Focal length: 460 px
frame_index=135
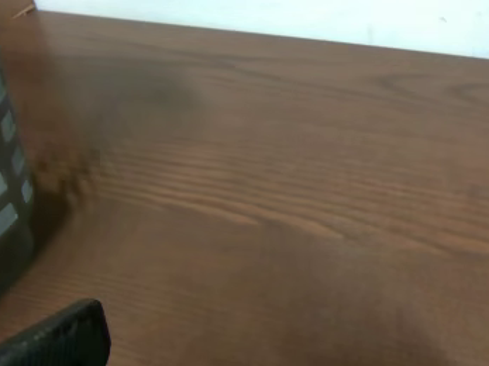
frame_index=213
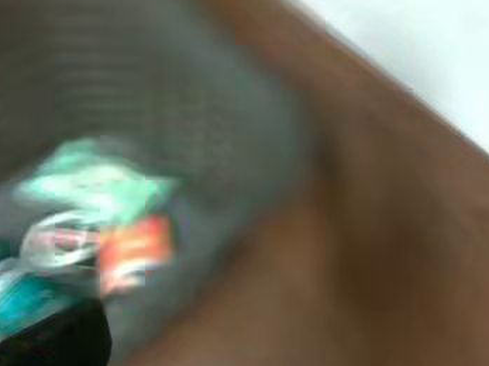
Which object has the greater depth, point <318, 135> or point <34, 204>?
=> Point <318, 135>.
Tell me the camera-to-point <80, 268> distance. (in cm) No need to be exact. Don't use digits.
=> Fifty-one centimetres.
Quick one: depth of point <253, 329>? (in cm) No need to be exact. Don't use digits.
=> Fifty-two centimetres.
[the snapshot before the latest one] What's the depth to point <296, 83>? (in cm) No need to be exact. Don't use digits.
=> Fifty centimetres.
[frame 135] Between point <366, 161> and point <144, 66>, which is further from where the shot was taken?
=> Point <144, 66>.
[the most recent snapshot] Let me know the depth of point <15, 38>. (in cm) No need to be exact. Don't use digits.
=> Forty-four centimetres.
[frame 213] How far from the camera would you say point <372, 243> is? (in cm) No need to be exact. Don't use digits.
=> Fifty-seven centimetres.
